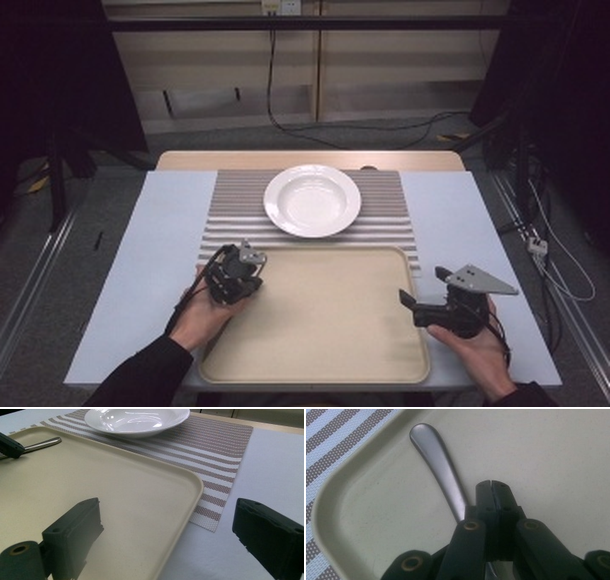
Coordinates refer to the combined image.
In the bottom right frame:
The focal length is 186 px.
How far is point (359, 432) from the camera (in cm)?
14.1
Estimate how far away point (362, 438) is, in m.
0.139
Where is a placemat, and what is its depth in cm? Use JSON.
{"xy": [317, 424], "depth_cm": 14.6}
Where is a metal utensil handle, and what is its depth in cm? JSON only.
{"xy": [432, 455], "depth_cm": 12.4}
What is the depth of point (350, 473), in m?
0.123
